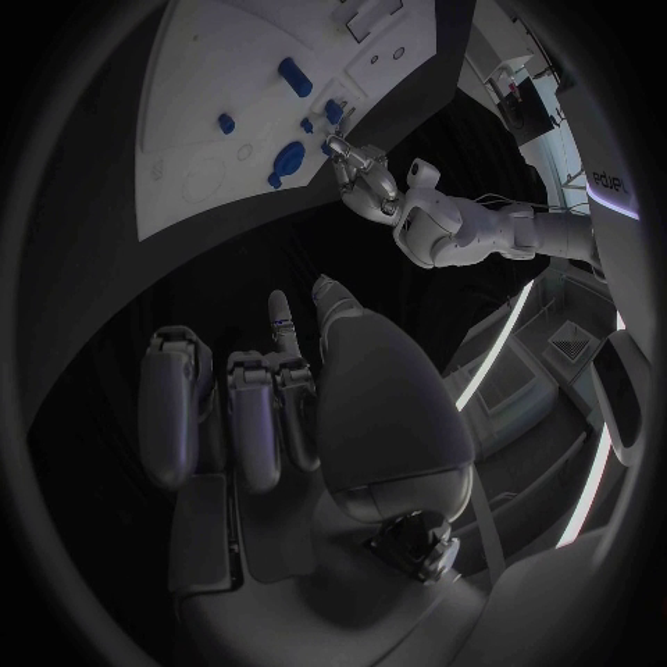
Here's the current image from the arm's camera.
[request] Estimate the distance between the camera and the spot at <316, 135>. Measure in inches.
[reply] That's 10.1in.
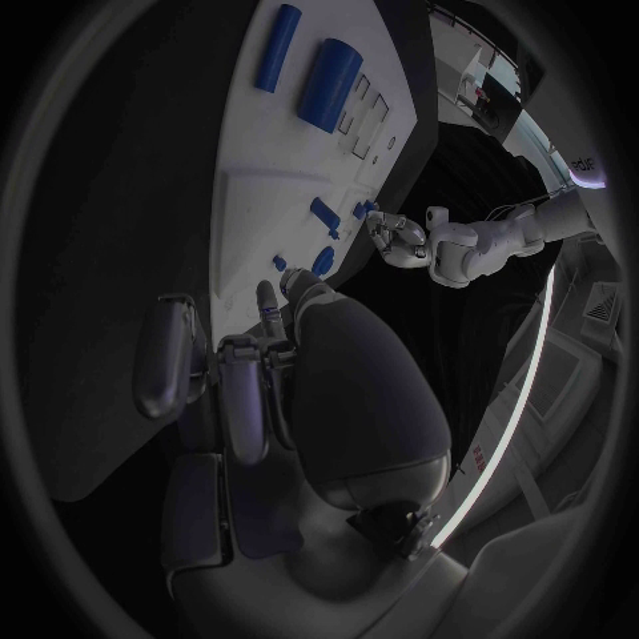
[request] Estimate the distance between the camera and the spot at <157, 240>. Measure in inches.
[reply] That's 4.1in.
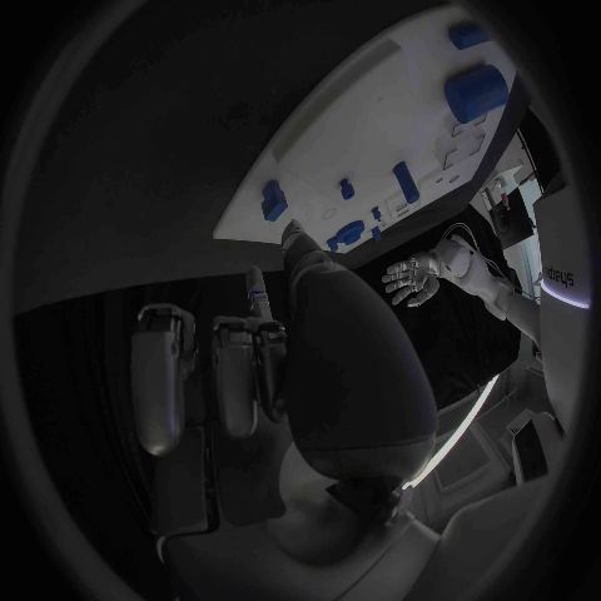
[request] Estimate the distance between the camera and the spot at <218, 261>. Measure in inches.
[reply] That's 10.0in.
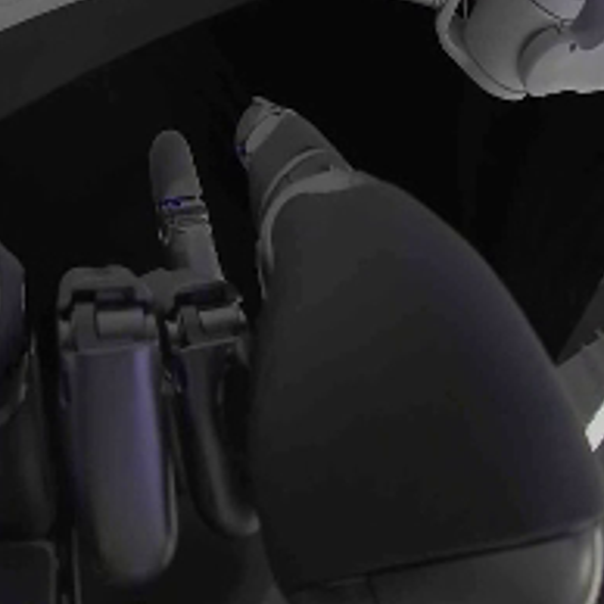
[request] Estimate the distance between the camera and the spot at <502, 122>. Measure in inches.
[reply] That's 36.2in.
